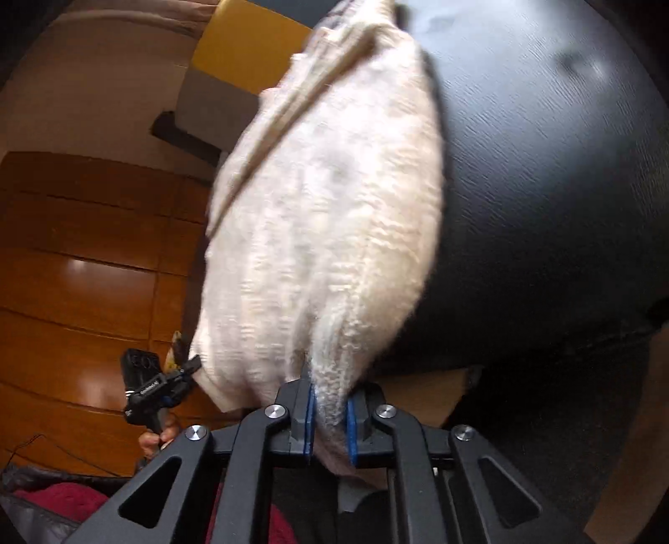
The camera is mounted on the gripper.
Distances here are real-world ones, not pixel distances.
Going straight from the spot at pixel (460, 313) to the spot at pixel (430, 81) covers 5.0 inches.
Going straight from the spot at pixel (141, 176) to the spot at pixel (176, 306) covers 38.4 inches.
Going straight from the spot at pixel (435, 353) to the spot at pixel (150, 195) covers 72.3 inches.
Of the spot at pixel (430, 81) and the spot at pixel (141, 176), the one sitting further away is the spot at pixel (141, 176).
Of the spot at pixel (451, 227) and the spot at pixel (176, 306), the more distant from the viewpoint is the spot at pixel (176, 306).
As for the spot at pixel (435, 353) and the spot at pixel (150, 195), the farther away is the spot at pixel (150, 195).
From where the picture was taken, the spot at pixel (460, 313) is about 3.5 inches away.
